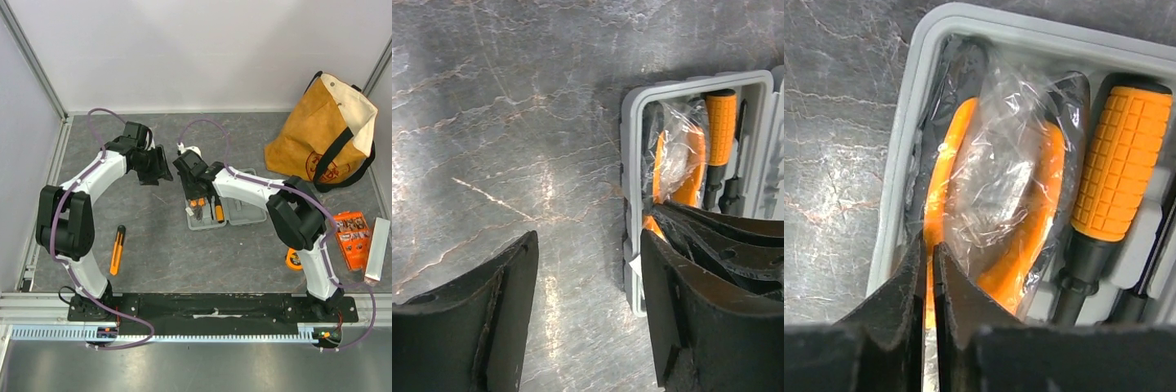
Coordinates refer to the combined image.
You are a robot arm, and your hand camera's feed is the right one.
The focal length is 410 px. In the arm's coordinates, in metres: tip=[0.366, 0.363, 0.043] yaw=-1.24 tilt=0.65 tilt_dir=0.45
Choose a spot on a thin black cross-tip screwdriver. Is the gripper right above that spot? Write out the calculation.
Thin black cross-tip screwdriver: at (1170, 209)
Spot straight below the gripper: (934, 228)
Offset right in the picture ≈ 0.088 m
Offset up in the picture ≈ 0.015 m
Picture right, in the arm's axes = (cos(yaw), sin(yaw)) = (cos(-1.24), sin(-1.24)) = (0.325, -0.946)
Picture up, in the arm's axes = (-sin(yaw), cos(yaw)) = (0.946, 0.325)
Move = offset right × picture right + offset up × picture up = 0.088 × (0.325, -0.946) + 0.015 × (0.946, 0.325) = (0.043, -0.078) m
Goal = tip + move = (0.366, 0.363) + (0.043, -0.078) = (0.409, 0.285) m
Length of the move = √(0.043² + (-0.078)²) = 0.089 m
Lined up (within 0.02 m)? 0.089 ≥ 0.02, so no
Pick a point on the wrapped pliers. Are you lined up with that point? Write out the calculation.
Wrapped pliers: at (1005, 191)
Spot straight below the gripper: (934, 228)
Offset right in the picture ≈ 0.028 m
Offset up in the picture ≈ 0.022 m
Picture right, in the arm's axes = (cos(yaw), sin(yaw)) = (cos(-1.24), sin(-1.24)) = (0.325, -0.946)
Picture up, in the arm's axes = (-sin(yaw), cos(yaw)) = (0.946, 0.325)
Move = offset right × picture right + offset up × picture up = 0.028 × (0.325, -0.946) + 0.022 × (0.946, 0.325) = (0.030, -0.019) m
Goal = tip + move = (0.366, 0.363) + (0.030, -0.019) = (0.396, 0.344) m
Length of the move = √(0.030² + (-0.019)²) = 0.036 m
Lined up (within 0.02 m)? 0.036 ≥ 0.02, so no
